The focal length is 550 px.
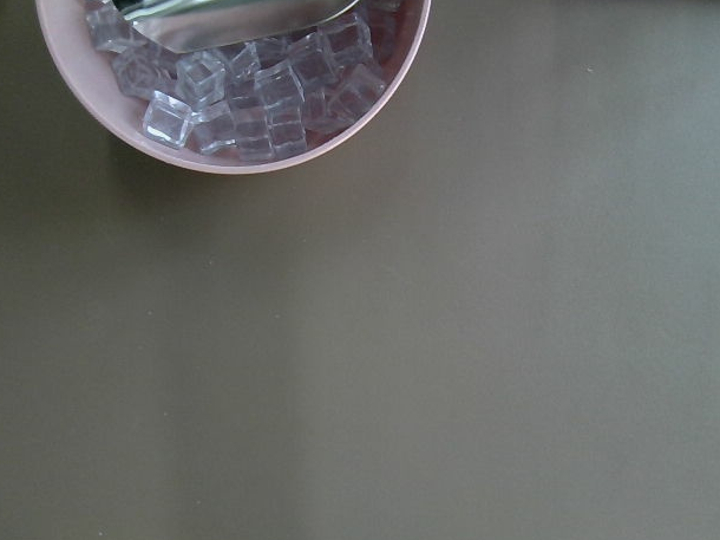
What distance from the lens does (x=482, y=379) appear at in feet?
1.210

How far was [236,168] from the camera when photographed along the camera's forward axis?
0.279 m

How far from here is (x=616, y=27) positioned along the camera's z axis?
0.361m

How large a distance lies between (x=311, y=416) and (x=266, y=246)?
0.119m

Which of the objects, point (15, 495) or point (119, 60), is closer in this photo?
point (119, 60)

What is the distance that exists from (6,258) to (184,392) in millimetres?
151

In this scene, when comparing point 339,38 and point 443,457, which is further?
point 443,457

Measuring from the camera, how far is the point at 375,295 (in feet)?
1.208

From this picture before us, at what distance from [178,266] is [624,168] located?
306 mm

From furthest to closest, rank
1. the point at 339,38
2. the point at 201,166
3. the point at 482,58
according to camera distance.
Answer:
the point at 482,58
the point at 339,38
the point at 201,166

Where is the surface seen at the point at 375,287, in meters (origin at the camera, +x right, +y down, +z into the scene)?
(0.011, 0.012, 0.368)

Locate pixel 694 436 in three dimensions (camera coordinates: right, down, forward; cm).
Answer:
(22.7, 11.3, 36.8)

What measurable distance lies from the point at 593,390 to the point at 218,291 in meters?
0.262

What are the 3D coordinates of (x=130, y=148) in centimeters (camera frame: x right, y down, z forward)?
(-15.4, -8.2, 36.8)

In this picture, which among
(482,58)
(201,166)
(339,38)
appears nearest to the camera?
(201,166)

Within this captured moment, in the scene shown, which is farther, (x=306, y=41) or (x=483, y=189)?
(x=483, y=189)

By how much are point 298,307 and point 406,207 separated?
0.100 m

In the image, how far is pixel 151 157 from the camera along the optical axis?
368 mm

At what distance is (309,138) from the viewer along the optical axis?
315 mm

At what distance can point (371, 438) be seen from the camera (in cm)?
37.1

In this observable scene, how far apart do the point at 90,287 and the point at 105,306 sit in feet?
0.054

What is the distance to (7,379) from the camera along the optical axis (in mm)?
373

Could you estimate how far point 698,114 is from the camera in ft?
1.186
